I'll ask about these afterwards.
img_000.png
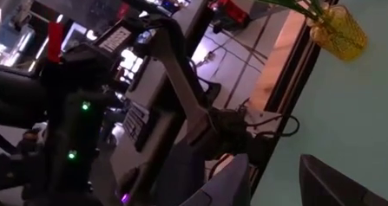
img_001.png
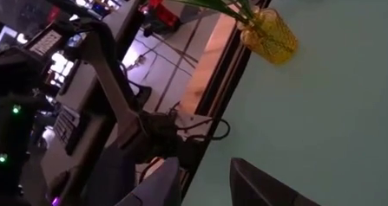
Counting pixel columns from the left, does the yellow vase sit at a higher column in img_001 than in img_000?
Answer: no
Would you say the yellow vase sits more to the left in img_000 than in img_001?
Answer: no
